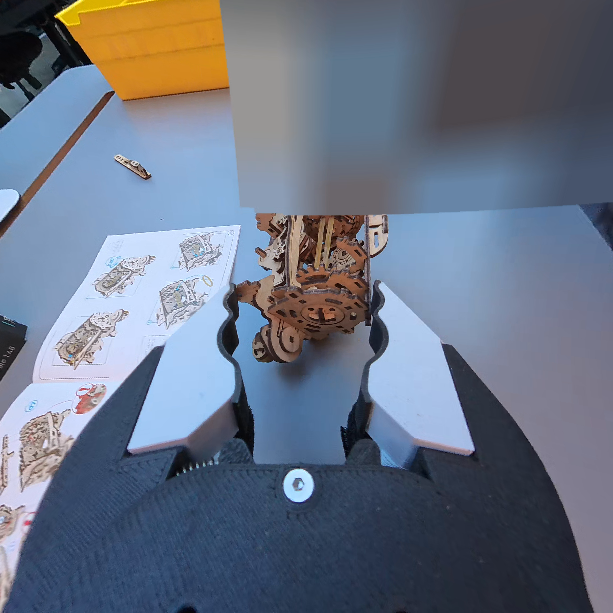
Depth to the spot at (417,330), please. (in m) Answer: Roughly 0.095 m
Range to the grey table at (481,298), in m? Answer: Roughly 0.189 m
So is the wooden gear model at (315,288) further from the camera than 0.09 m, would you say? Answer: Yes
